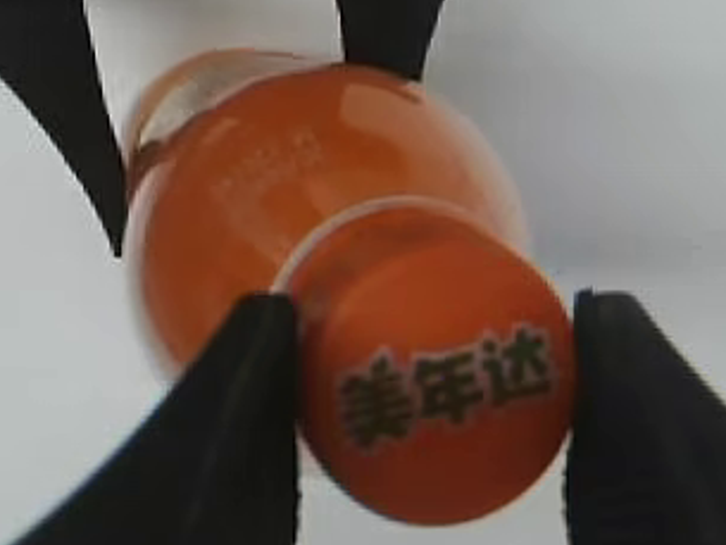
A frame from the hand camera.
How much distance separates the camera from the surface at (177, 496), in centimetres? ~8.5 cm.
In this image, which is closer: the orange cap seen at (439, 386) or the surface at (96, 110)? The orange cap seen at (439, 386).
I'm checking: the surface at (301, 398) further than 20 cm from the camera? (Y/N) N.
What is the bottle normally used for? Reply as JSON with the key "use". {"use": "holding a drink"}
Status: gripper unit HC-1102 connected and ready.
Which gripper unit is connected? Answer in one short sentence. The connected gripper unit is HC-1102.
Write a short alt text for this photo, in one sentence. Dark gripper fingers around an orange bottle cap with Chinese characters on it, seen from above.
What depth does the camera see the surface at (351, 91) at, in centimetres? ~17.2 cm.
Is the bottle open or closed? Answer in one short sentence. The bottle is closed, with its cap on.
